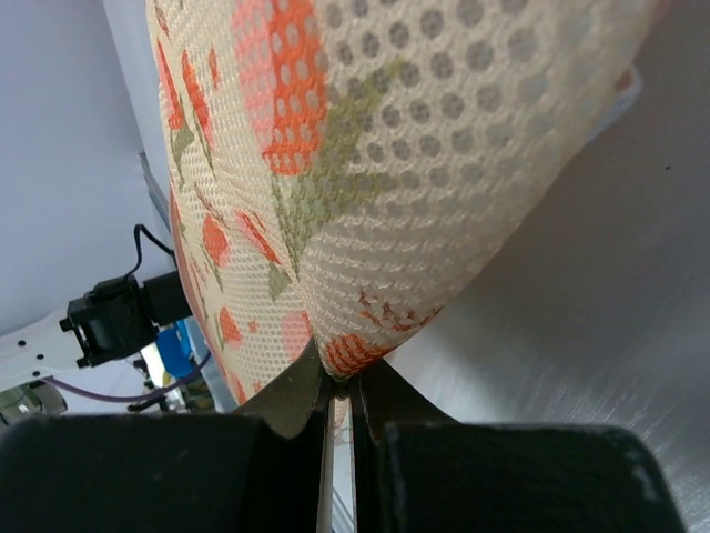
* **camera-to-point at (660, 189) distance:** 70 mm
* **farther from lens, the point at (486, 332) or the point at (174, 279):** the point at (174, 279)
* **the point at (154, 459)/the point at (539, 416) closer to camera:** the point at (154, 459)
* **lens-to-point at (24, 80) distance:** 583 mm
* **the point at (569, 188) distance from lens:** 83 mm
